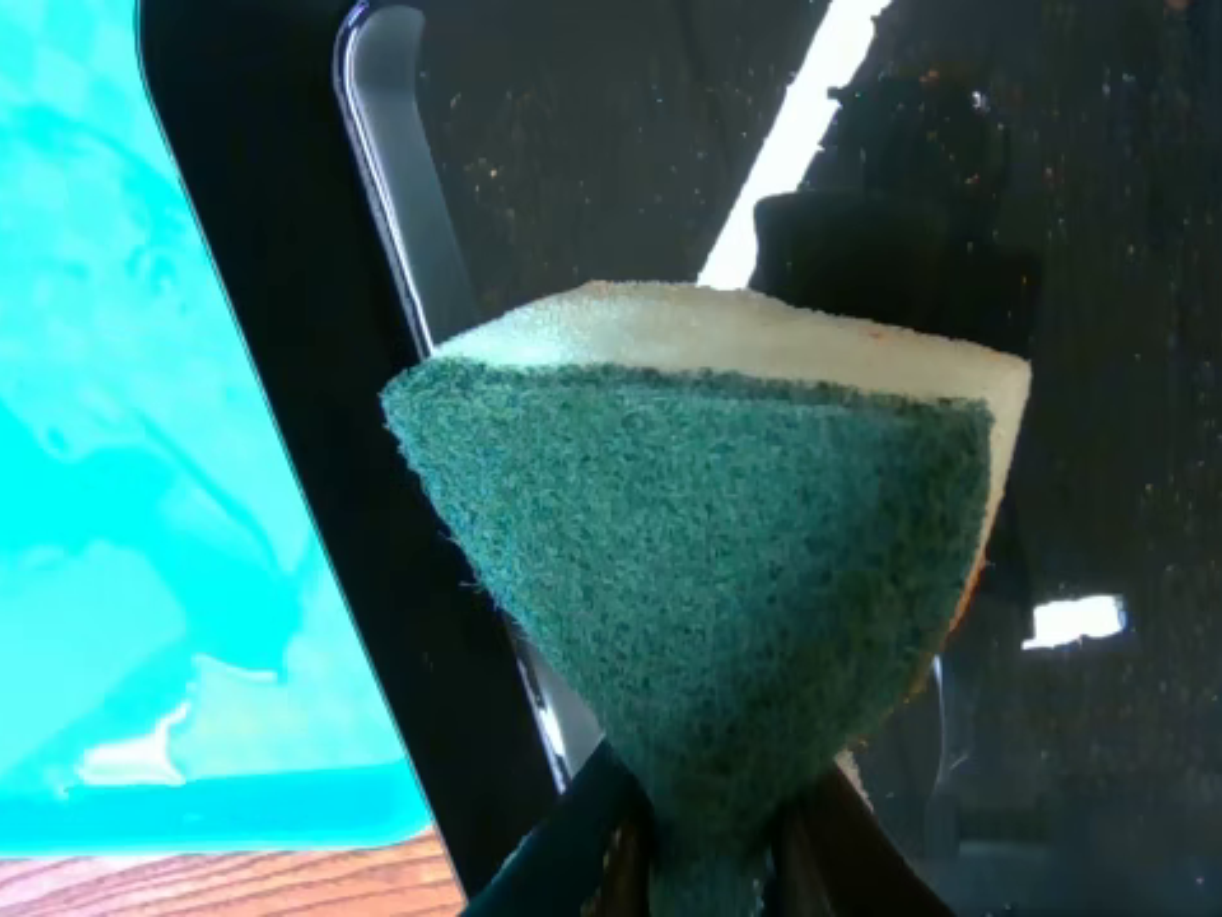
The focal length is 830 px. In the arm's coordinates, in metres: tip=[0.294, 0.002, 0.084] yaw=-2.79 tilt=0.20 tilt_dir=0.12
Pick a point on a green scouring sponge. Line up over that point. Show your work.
Green scouring sponge: at (711, 459)
Spot straight below the gripper: (706, 758)
Error right in the image ≈ 0.003 m
Error up in the image ≈ 0.043 m
Image right, in the arm's axes = (cos(yaw), sin(yaw)) = (cos(-2.79), sin(-2.79)) = (-0.939, -0.344)
Image up, in the arm's axes = (-sin(yaw), cos(yaw)) = (0.344, -0.939)
Move = error right * image right + error up * image up = 0.003 * (-0.939, -0.344) + 0.043 * (0.344, -0.939) = (0.012, -0.041) m
Goal = tip + move = (0.294, 0.002) + (0.012, -0.041) = (0.306, -0.039) m
Length of the move = sqrt(0.012^2 + (-0.041)^2) = 0.043 m
Lined up before the move (within 0.02 m)? 0.043 >= 0.02, so no
